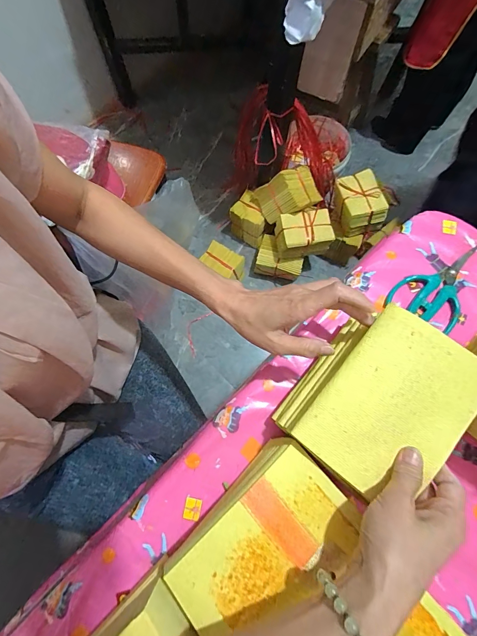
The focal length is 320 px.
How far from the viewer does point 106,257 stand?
0.64 m

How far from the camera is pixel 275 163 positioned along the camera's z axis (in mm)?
1197

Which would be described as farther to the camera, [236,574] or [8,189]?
[236,574]

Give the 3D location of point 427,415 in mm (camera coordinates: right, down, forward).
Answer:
(170, 86, 316)

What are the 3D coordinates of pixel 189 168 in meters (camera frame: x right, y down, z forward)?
(-0.214, -0.650, 1.333)

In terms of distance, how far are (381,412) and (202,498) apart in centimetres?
21.7

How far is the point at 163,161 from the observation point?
0.92 metres

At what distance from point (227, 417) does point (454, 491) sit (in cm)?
22.0

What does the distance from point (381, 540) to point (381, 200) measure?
0.99 meters

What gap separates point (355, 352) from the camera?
331 millimetres

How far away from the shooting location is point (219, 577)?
0.29 metres

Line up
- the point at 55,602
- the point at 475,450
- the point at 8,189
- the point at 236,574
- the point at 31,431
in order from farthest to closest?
1. the point at 475,450
2. the point at 55,602
3. the point at 236,574
4. the point at 31,431
5. the point at 8,189

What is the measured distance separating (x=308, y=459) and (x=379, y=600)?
0.362 feet

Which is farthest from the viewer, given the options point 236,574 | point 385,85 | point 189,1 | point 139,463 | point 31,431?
point 385,85

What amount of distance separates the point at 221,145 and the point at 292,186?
0.52 metres

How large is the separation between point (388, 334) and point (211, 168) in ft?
4.10

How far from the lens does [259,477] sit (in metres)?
0.32

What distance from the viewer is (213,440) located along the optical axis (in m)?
0.39

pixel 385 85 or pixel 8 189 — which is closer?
pixel 8 189

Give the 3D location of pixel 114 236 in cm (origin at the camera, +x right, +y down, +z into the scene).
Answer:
(-14.2, -9.4, 35.3)

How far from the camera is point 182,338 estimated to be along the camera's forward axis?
46.74 inches

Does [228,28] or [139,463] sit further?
[228,28]

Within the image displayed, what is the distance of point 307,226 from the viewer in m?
1.05
